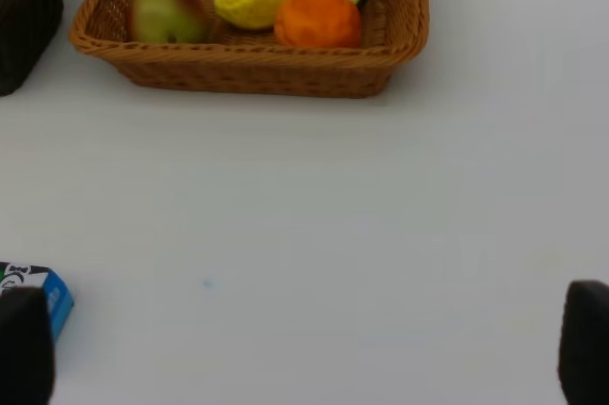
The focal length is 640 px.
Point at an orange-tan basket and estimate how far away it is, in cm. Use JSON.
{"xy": [252, 70], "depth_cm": 52.6}
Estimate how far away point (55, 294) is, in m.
0.403
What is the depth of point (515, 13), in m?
0.626
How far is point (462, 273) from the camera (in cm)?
42.8
